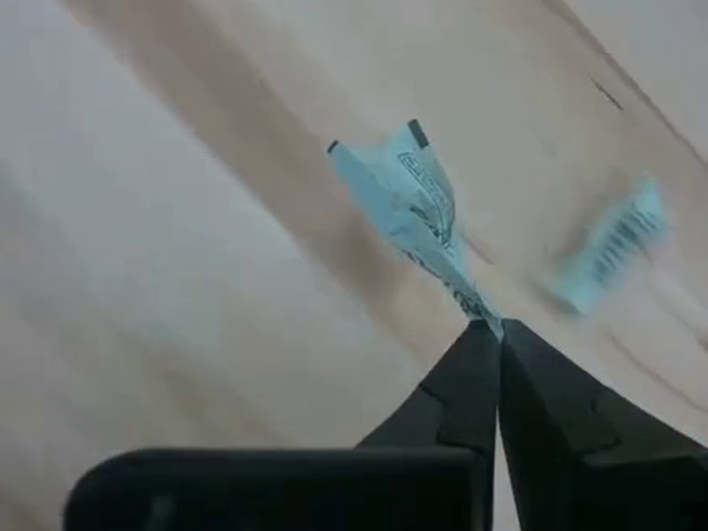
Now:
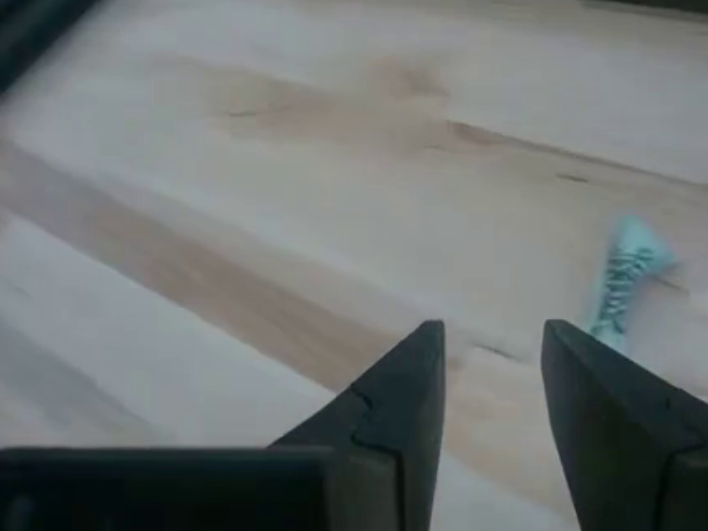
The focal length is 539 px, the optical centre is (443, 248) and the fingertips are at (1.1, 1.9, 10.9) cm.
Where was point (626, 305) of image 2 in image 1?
[619, 263]
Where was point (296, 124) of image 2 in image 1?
out of view
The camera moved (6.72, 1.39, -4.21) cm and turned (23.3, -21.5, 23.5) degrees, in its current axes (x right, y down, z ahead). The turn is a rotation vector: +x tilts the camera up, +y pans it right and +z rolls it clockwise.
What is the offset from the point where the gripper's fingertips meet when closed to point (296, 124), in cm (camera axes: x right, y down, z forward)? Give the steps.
Same point in image 1: out of view, so can't triangulate
Depth by eye ≈ 27.7 cm
Right of the camera = (x - centre x) × depth / focal length = (296 - 443) × 27.7 / 539 = -7.6 cm
Down from the camera = (y - centre y) × depth / focal length = (124 - 248) × 27.7 / 539 = -6.4 cm
Offset = (right, down, depth) - fingertips = (-7.6, -6.4, 27.7) - (1.1, 1.9, 10.9) = (-8.7, -8.3, 16.8) cm
Is that point where the fingertips would close? no
